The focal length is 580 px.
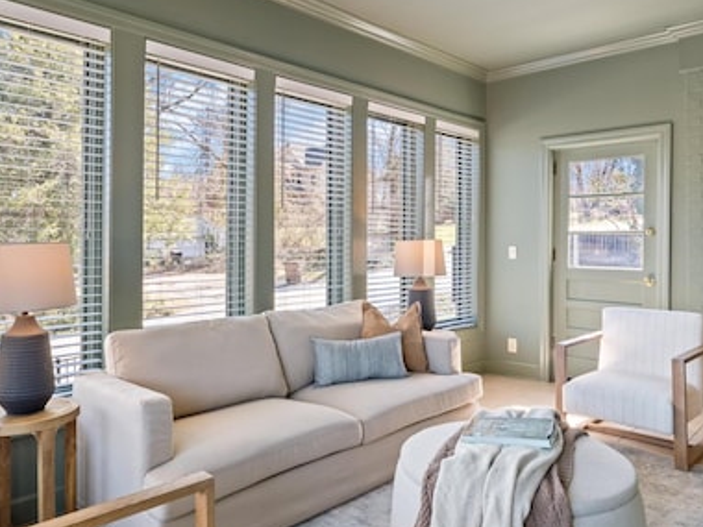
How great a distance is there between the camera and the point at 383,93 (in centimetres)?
452

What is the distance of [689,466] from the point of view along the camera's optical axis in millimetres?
3302

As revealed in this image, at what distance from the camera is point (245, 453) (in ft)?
7.73

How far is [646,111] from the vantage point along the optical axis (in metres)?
4.78

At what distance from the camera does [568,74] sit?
5186mm

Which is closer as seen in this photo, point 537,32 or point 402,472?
point 402,472

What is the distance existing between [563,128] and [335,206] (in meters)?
2.36

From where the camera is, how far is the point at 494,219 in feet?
18.6

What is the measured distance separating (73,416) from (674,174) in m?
4.58

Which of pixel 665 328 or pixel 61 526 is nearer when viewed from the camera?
pixel 61 526

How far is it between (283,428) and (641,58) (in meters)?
4.25

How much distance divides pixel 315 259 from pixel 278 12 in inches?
66.9

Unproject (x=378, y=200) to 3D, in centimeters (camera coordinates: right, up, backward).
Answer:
(21, 51, -460)

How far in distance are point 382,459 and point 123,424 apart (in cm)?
135

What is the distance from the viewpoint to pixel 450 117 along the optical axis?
5198mm

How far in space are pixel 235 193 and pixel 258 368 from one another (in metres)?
1.14

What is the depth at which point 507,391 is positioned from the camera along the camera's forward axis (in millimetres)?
4953

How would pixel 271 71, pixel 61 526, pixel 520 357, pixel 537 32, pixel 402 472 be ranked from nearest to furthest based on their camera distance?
pixel 61 526, pixel 402 472, pixel 271 71, pixel 537 32, pixel 520 357

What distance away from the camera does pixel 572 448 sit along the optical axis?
2.31 m

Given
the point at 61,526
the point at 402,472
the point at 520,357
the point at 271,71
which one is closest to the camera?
the point at 61,526

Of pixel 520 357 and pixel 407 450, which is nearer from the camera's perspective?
pixel 407 450

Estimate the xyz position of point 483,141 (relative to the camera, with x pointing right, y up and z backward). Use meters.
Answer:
(1.29, 1.20, -5.67)

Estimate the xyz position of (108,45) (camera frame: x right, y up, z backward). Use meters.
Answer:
(-1.26, 1.13, -2.88)
